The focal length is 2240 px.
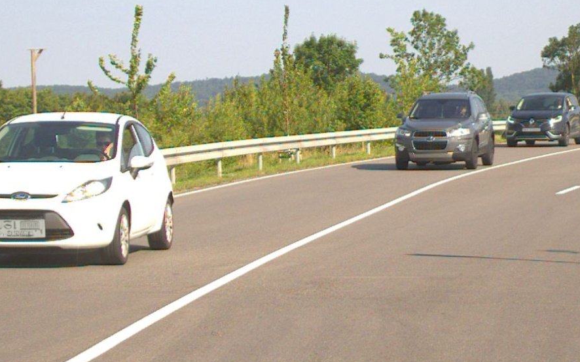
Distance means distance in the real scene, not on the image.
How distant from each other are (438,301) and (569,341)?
8.98 ft

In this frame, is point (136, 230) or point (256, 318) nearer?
point (256, 318)

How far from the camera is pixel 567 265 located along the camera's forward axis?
69.2 feet

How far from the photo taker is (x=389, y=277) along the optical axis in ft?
65.1

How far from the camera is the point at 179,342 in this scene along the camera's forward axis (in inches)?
565

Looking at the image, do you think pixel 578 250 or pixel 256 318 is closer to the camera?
pixel 256 318

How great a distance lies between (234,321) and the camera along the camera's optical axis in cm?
1584

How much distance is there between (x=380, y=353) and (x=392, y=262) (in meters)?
7.70

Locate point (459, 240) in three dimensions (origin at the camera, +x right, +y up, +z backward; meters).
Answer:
(1.87, -0.66, -24.71)

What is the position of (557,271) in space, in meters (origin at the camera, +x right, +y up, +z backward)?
(2.44, -0.82, -20.38)

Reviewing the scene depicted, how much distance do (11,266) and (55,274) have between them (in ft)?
2.38

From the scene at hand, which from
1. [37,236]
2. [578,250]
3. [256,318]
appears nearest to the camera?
[256,318]

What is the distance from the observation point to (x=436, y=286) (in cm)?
1862

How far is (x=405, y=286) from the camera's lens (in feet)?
61.2

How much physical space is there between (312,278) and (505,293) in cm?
192

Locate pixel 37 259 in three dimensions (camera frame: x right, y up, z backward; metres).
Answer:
(-2.43, -0.76, -21.67)

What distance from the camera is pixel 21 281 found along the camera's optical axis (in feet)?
62.3

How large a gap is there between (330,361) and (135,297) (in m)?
4.31

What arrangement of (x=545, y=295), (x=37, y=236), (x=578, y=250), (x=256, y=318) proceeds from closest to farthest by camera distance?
(x=256, y=318) → (x=545, y=295) → (x=37, y=236) → (x=578, y=250)

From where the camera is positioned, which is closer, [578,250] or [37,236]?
[37,236]

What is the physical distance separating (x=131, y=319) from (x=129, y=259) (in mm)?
6109

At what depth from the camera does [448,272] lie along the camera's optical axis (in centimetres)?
2027

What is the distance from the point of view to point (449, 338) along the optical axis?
47.9ft
